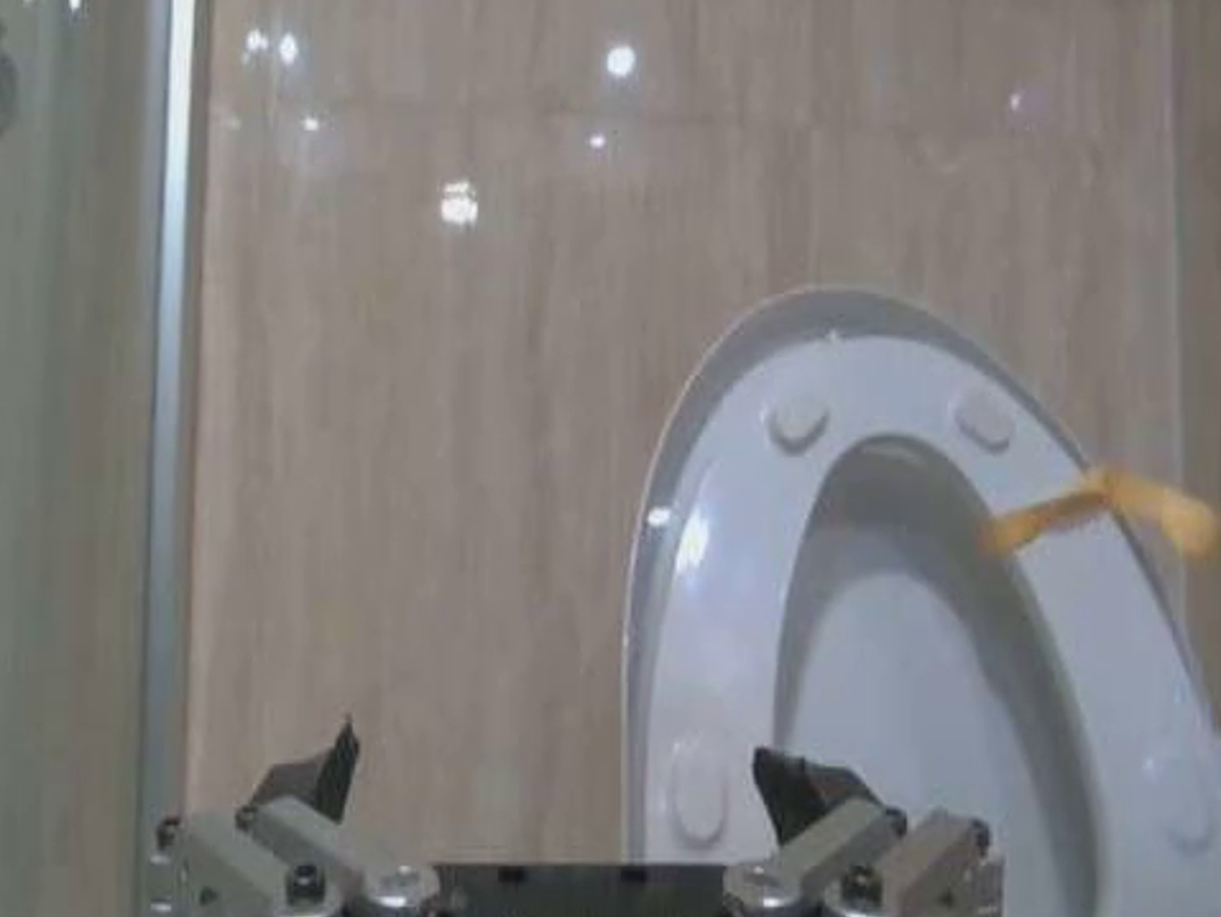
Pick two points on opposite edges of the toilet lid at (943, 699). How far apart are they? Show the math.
Actual span ≈ 35.6 cm
Endpoints: (624, 699), (1201, 699)
Span in the image = 1201 - 624 = 577 px
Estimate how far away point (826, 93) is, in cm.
90.6
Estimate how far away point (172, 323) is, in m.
0.800
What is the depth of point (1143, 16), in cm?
91.4
